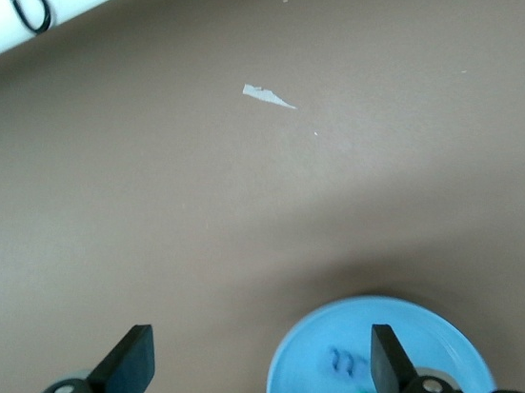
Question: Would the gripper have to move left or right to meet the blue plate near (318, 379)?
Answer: Right

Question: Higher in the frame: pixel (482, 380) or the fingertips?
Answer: The fingertips

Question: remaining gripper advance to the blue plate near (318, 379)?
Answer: 171 millimetres

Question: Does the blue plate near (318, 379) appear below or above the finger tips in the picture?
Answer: Below

